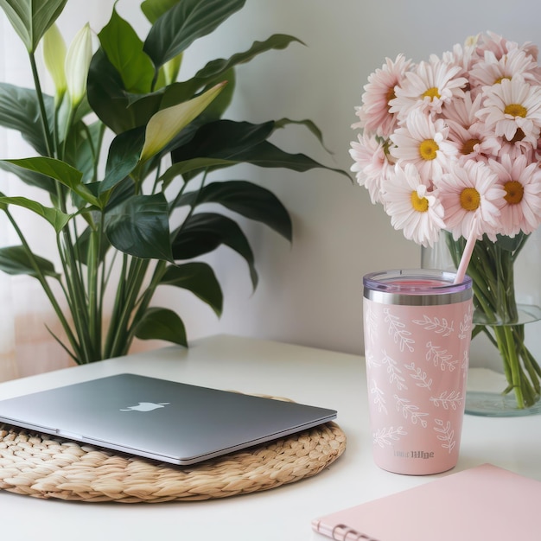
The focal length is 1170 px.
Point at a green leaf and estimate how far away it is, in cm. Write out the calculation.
Pixel: (242, 148)
Endpoints: (175, 149), (346, 172)
Size in pixels = √((346 - 175)² + (172 - 149)²) = 173 px
Physical size ≈ 20.8 cm
Depth = focal length · physical size / size in pixels = 1170 · 20.8 / 173 = 140.7 cm
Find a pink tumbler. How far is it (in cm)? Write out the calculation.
Pixel: (416, 367)
Endpoints: (416, 270), (416, 474)
Size in pixels = 474 - 270 = 204 px
Physical size ≈ 16.7 cm
Depth = focal length · physical size / size in pixels = 1170 · 16.7 / 204 = 95.8 cm
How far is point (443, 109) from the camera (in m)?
1.05
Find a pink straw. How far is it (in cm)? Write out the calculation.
Pixel: (465, 257)
Endpoints: (457, 283), (474, 228)
Size in pixels = √((474 - 457)² + (283 - 228)²) = 58 px
Physical size ≈ 4.7 cm
Depth = focal length · physical size / size in pixels = 1170 · 4.7 / 58 = 94.8 cm
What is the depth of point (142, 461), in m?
0.97
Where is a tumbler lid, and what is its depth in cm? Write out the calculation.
Pixel: (416, 287)
Endpoints: (363, 284), (471, 289)
Size in pixels = √((471 - 363)² + (289 - 284)²) = 108 px
Physical size ≈ 8.9 cm
Depth = focal length · physical size / size in pixels = 1170 · 8.9 / 108 = 96.4 cm
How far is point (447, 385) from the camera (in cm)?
96.1
